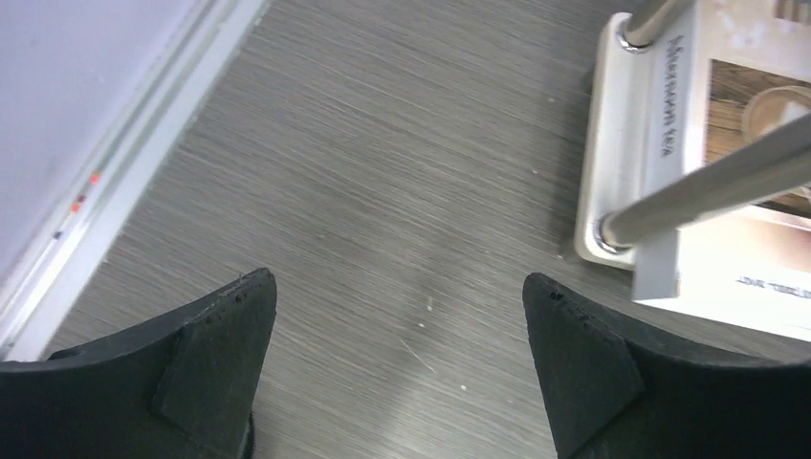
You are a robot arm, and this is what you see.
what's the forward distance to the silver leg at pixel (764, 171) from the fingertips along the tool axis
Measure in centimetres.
Close to 3.7 cm.

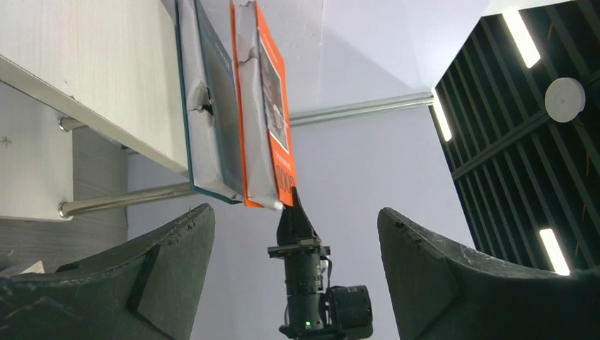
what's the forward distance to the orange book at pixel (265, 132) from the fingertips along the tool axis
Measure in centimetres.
Close to 18.1 cm.

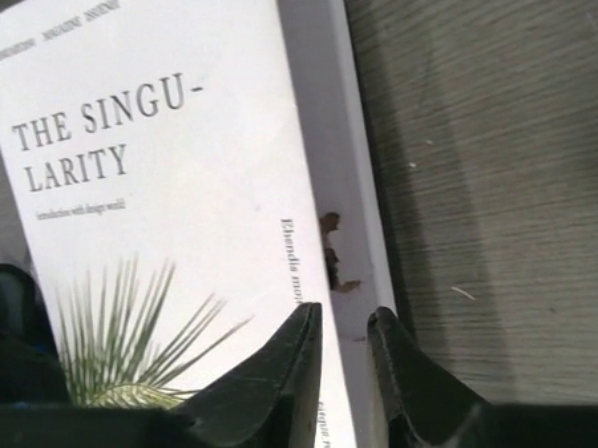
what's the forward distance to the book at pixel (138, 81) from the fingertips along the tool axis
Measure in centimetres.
Close to 9.7 cm.

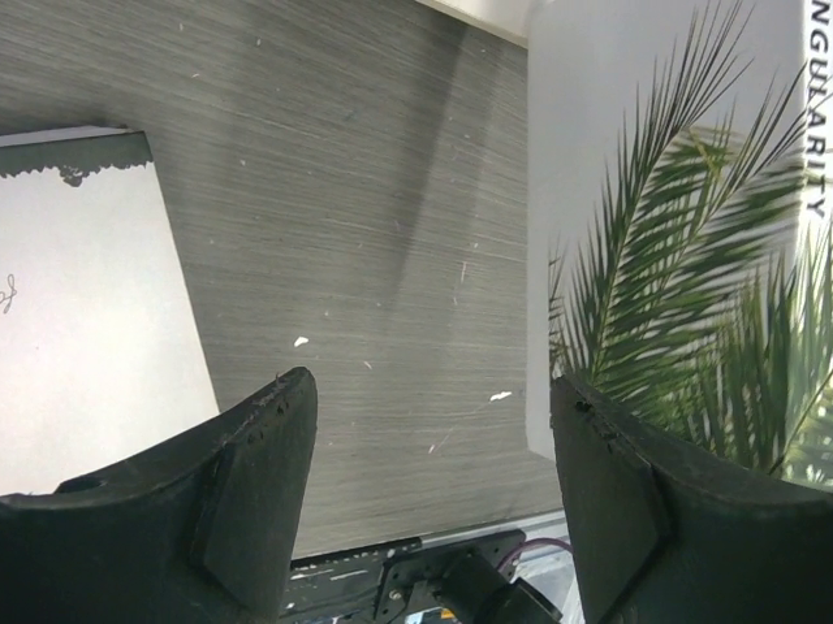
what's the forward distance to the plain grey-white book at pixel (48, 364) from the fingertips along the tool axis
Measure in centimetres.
Close to 7.9 cm.

